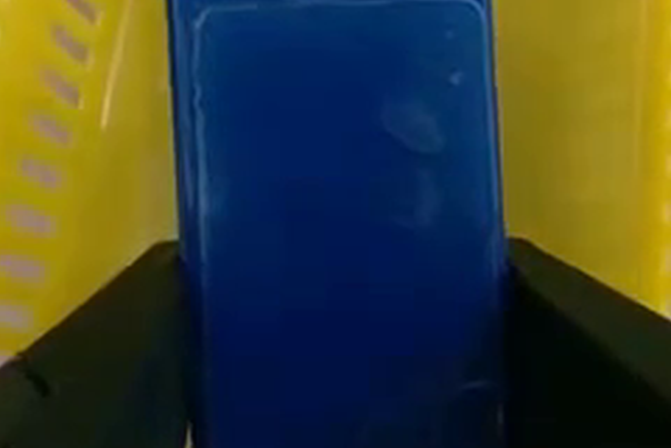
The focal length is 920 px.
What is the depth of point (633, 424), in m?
0.071
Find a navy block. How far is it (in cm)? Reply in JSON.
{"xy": [345, 242], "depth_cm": 9.2}
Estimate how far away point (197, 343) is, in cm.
9.3
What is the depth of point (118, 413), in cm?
7.0
